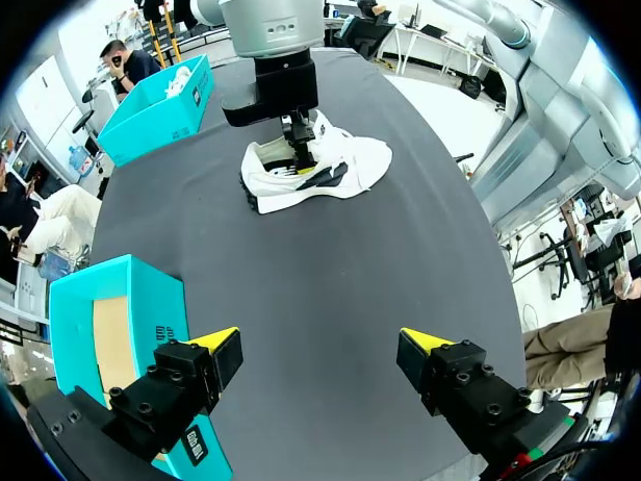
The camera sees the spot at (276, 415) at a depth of 9.8 inches.
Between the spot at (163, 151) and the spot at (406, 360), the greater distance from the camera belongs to the spot at (163, 151).
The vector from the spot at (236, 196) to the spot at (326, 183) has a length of 6.8 inches.
